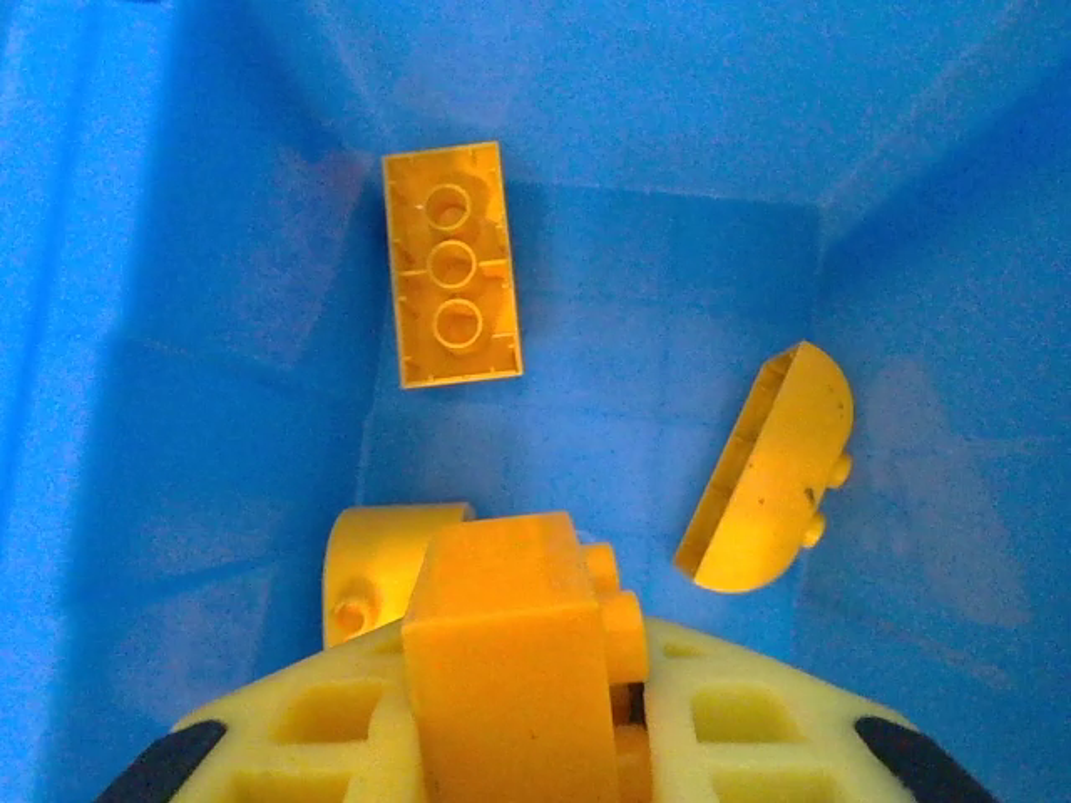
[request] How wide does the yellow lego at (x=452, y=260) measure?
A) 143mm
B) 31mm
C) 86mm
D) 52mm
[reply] B
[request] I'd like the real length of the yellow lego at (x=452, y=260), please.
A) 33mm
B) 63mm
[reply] B
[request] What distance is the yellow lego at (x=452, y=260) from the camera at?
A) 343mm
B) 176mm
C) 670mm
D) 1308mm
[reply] B
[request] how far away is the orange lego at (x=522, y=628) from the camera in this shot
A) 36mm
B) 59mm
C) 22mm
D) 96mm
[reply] B
